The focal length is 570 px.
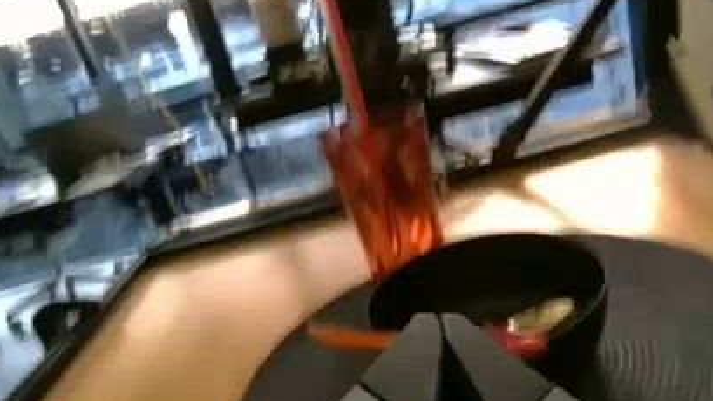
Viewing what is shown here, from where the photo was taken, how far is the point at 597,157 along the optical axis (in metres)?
0.707

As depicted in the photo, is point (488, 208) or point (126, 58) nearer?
point (488, 208)

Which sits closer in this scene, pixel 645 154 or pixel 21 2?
pixel 645 154

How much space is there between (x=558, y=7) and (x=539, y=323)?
350.1 cm

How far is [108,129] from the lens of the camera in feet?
8.124

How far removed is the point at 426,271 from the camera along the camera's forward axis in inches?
17.17

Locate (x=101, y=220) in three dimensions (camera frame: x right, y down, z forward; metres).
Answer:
(-1.455, 0.122, 3.301)

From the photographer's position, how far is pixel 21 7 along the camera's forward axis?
3.380 m

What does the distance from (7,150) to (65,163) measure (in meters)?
1.121

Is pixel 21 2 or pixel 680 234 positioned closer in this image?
pixel 680 234

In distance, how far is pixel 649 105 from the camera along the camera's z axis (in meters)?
0.738

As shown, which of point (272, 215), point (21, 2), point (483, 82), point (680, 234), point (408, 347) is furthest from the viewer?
point (21, 2)

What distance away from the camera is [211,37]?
1.161 metres

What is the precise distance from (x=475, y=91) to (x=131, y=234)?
2760 millimetres

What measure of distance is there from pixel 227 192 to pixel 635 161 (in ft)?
8.057

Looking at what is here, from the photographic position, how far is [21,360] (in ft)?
9.219

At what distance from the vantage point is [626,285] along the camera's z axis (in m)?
0.417

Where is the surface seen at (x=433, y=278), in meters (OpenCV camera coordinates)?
(0.061, 0.061, 0.438)

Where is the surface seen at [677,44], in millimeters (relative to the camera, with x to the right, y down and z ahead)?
(403, -195, 697)

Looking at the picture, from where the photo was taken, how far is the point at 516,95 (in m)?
1.068

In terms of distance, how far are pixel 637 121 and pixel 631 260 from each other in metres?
0.375

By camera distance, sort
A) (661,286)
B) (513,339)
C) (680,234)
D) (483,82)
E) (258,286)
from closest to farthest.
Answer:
(513,339), (661,286), (680,234), (258,286), (483,82)
